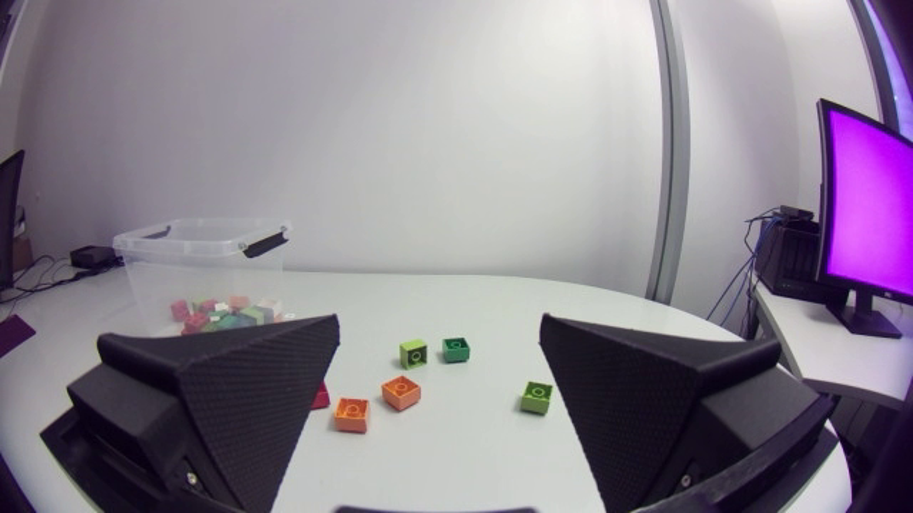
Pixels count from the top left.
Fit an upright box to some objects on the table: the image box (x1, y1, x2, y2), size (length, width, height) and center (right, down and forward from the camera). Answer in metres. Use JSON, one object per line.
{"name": "orange toy block", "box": [334, 398, 368, 433], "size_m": [0.031, 0.031, 0.024], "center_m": [-0.104, 0.166, 0.290]}

